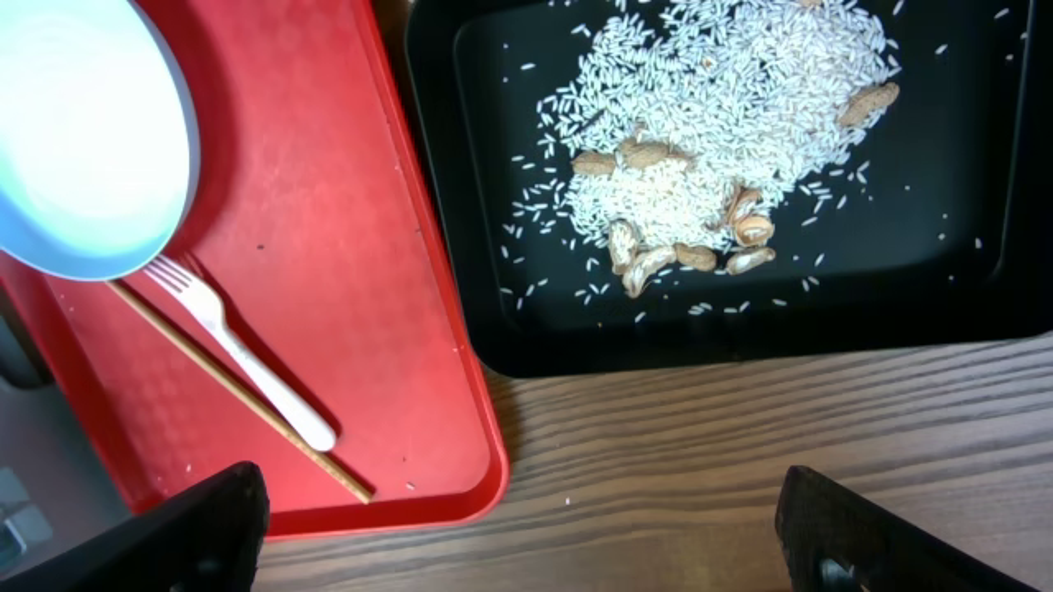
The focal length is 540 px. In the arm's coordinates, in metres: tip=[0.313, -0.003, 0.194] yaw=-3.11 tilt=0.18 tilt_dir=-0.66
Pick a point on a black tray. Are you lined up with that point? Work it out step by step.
Black tray: at (956, 145)
Spot straight below the gripper: (576, 245)
Error right in the image ≈ 0.171 m
Error up in the image ≈ 0.054 m
Image right, in the arm's axes = (cos(yaw), sin(yaw)) = (cos(-3.11), sin(-3.11)) = (-1.000, -0.032)
Image up, in the arm's axes = (-sin(yaw), cos(yaw)) = (0.032, -1.000)
Move = error right × image right + error up × image up = 0.171 × (-1.000, -0.032) + 0.054 × (0.032, -1.000) = (-0.169, -0.059) m
New position = tip + move = (0.313, -0.003) + (-0.169, -0.059) = (0.144, -0.062) m
Length of the move = √((-0.169)² + (-0.059)²) = 0.179 m
Lined up (within 0.02 m)? 0.179 ≥ 0.02, so no
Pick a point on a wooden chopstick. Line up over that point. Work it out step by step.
Wooden chopstick: at (181, 342)
Spot straight below the gripper: (576, 245)
Error right in the image ≈ -0.253 m
Error up in the image ≈ -0.075 m
Image right, in the arm's axes = (cos(yaw), sin(yaw)) = (cos(-3.11), sin(-3.11)) = (-1.000, -0.032)
Image up, in the arm's axes = (-sin(yaw), cos(yaw)) = (0.032, -1.000)
Move = error right × image right + error up × image up = -0.253 × (-1.000, -0.032) + (-0.075) × (0.032, -1.000) = (0.251, 0.083) m
New position = tip + move = (0.313, -0.003) + (0.251, 0.083) = (0.564, 0.080) m
Length of the move = √(0.251² + 0.083²) = 0.264 m
Lined up before moving (within 0.02 m)? 0.264 ≥ 0.02, so no
